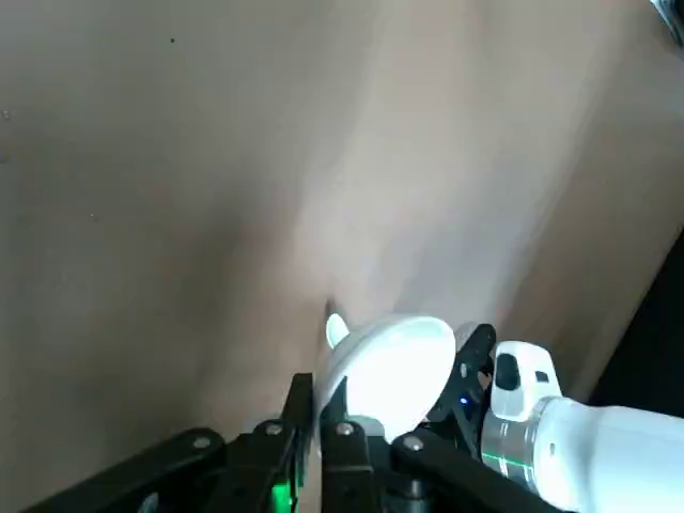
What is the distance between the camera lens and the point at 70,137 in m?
0.294

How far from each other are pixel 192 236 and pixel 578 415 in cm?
32.8

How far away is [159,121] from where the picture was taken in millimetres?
323

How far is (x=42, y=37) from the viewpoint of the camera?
0.266 metres

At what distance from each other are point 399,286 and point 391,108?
23.6 cm

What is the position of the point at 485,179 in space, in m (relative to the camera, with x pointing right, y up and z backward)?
(0.200, 0.118, -0.584)

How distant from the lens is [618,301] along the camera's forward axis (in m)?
1.135

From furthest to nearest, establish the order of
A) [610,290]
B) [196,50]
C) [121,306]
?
[610,290]
[121,306]
[196,50]

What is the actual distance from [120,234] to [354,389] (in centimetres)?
26.7

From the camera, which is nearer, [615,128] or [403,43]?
[403,43]

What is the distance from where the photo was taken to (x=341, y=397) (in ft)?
0.428

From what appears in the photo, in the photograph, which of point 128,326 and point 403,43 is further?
point 403,43

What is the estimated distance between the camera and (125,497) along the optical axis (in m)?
0.086

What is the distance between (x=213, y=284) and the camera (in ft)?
1.333

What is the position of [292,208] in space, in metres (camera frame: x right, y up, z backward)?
(-0.052, 0.055, -0.423)

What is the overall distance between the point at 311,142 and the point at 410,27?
0.158m

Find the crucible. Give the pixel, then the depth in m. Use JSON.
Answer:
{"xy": [389, 361], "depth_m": 0.168}

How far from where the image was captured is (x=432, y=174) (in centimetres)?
52.0
